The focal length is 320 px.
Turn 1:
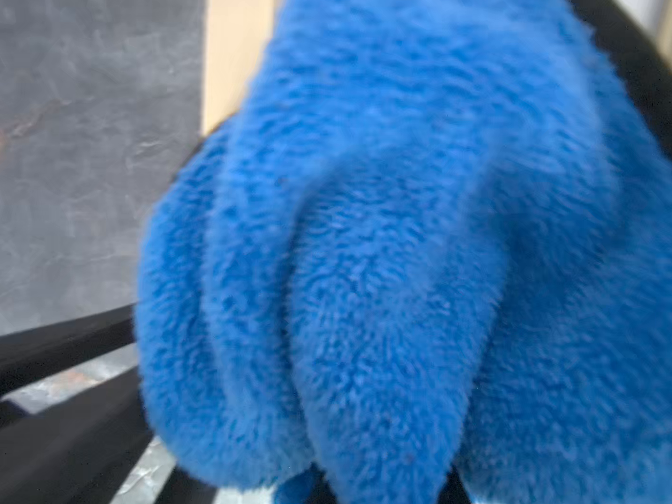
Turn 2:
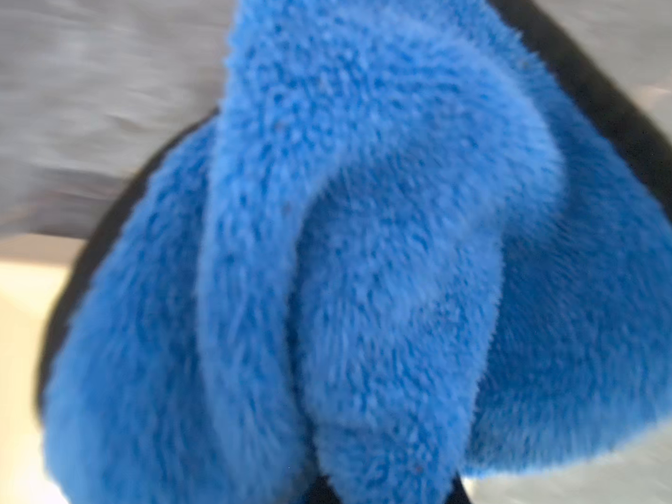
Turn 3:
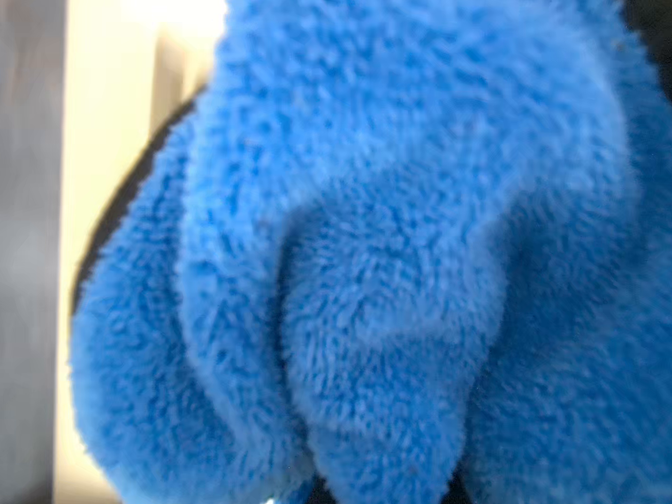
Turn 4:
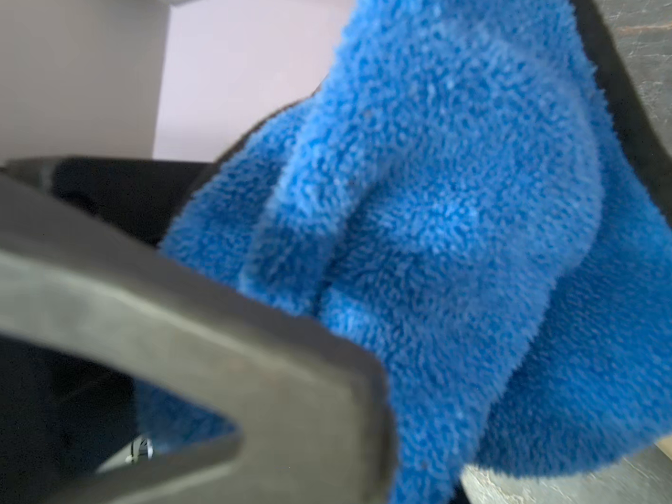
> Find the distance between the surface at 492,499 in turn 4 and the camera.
About 19.3 cm.
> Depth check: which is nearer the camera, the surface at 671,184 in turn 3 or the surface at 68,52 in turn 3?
The surface at 671,184 in turn 3.
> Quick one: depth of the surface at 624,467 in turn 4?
About 15.8 cm.
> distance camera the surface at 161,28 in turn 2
About 9.4 cm.
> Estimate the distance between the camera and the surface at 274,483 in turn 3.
About 7.4 cm.
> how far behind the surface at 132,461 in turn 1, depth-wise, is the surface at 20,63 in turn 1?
About 2.4 cm.
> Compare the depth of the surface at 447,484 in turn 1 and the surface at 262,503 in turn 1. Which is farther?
The surface at 262,503 in turn 1.
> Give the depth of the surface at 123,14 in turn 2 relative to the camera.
About 9.3 cm.
